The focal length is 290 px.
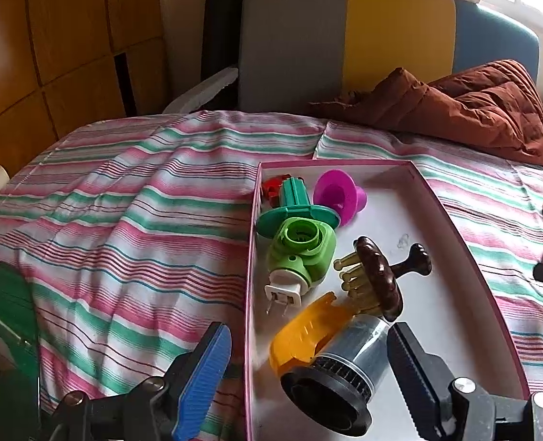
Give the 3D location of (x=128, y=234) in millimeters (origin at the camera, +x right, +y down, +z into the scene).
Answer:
(-161, 12, 302)

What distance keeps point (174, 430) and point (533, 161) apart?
64.5 centimetres

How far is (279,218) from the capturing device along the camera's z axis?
25.6 centimetres

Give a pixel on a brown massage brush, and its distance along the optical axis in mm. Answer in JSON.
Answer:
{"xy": [379, 279], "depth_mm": 171}

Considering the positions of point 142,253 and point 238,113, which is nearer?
point 142,253

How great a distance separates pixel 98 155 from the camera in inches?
19.95

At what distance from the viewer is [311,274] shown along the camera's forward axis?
0.213 metres

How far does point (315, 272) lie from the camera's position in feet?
0.702

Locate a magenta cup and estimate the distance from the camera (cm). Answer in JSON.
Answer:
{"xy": [341, 195], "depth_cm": 27.3}

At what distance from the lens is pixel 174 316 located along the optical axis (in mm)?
222

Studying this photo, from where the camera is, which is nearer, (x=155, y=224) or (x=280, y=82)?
(x=155, y=224)

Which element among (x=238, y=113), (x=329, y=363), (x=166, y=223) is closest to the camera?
(x=329, y=363)

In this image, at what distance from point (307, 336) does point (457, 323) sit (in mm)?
127

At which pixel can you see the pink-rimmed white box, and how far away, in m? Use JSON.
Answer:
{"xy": [463, 248], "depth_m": 0.219}

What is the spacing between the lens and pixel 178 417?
6.4 cm

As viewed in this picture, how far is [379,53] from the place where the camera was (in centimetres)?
81.2

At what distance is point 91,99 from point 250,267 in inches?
41.02

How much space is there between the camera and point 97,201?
1.225 feet

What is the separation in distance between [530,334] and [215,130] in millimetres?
522

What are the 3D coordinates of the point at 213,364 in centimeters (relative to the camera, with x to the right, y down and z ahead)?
(-2.2, 5.0, 9.4)
